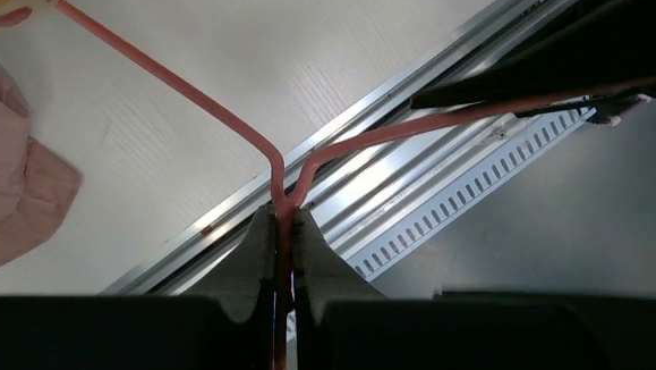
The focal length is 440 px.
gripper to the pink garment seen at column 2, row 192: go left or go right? Left, no doubt.
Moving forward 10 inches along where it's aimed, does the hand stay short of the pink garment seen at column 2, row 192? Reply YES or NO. NO
